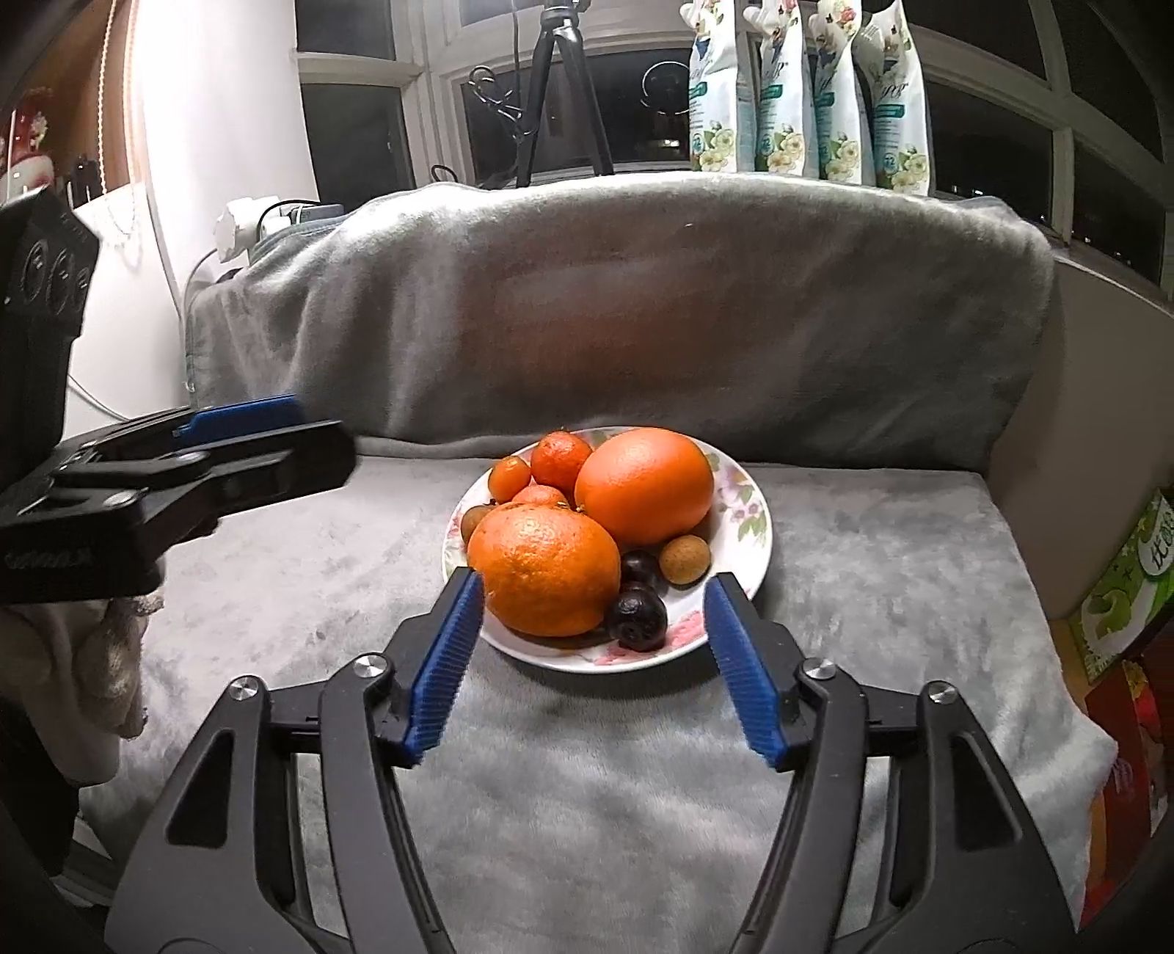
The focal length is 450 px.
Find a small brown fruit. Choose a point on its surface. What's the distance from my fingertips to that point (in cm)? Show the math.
Where the fingertips would meet: at (593, 587), depth ≈ 12.9 cm
Small brown fruit: at (687, 555), depth ≈ 22.1 cm
Ahead = object depth − fingertip depth = 22.1 − 12.9 = 9.2 cm
Right of the fingertips ≈ 4.8 cm
Down from the fingertips ≈ 1.0 cm
Distance = √(ahead² + right² + down²) = √(9.2² + 4.8² + 1.0²) = 10.4 cm
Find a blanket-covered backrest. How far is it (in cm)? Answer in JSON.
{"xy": [780, 319], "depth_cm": 24.6}
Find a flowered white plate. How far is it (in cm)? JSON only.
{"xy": [739, 534], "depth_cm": 22.9}
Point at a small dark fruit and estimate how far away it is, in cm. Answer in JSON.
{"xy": [637, 621], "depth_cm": 17.9}
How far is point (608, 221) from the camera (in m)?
0.237
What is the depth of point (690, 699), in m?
0.179
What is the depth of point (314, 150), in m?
0.530
